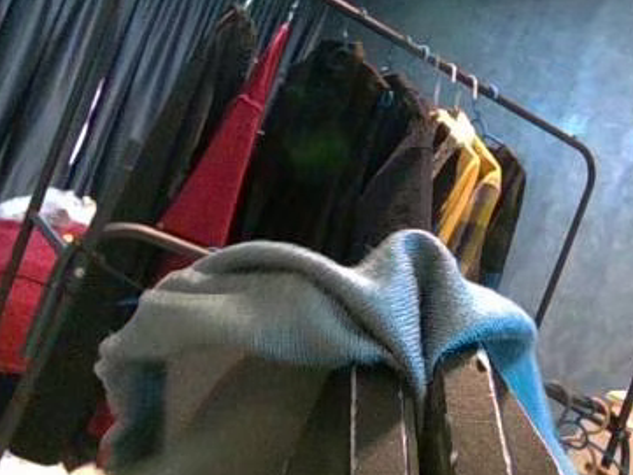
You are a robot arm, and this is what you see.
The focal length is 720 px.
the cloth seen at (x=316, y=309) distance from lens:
4 inches
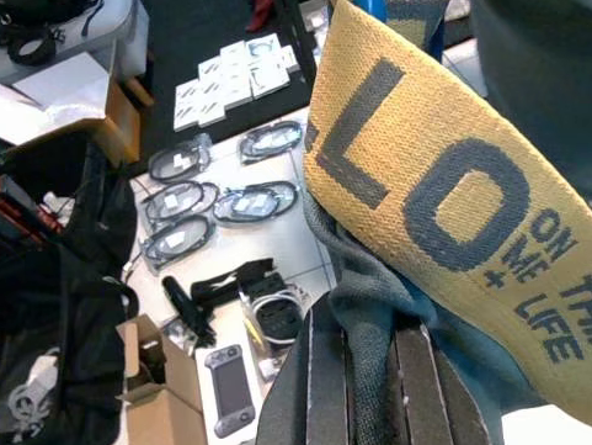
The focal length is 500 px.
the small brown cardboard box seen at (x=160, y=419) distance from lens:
32 inches
